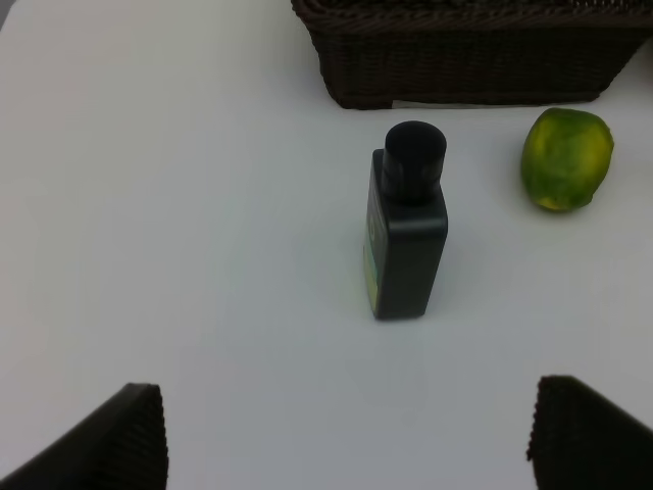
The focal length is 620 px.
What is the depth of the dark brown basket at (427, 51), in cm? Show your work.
Real span ≈ 24.2 cm
Edge pixels: (318, 54), (632, 54)
Span in the image = 632 - 318 = 314 px
Distance from the camera = focal length × real span / span in the image = 620 × 24.2 / 314 = 47.8 cm
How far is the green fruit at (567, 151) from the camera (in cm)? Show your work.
Real span ≈ 7.6 cm
Edge pixels: (555, 210), (576, 110)
Span in the image = √((576 - 555)² + (210 - 110)²) = 102 px
Distance from the camera = focal length × real span / span in the image = 620 × 7.6 / 102 = 46.2 cm
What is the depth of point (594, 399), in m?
0.107
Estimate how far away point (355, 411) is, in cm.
37.6
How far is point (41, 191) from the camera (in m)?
0.474
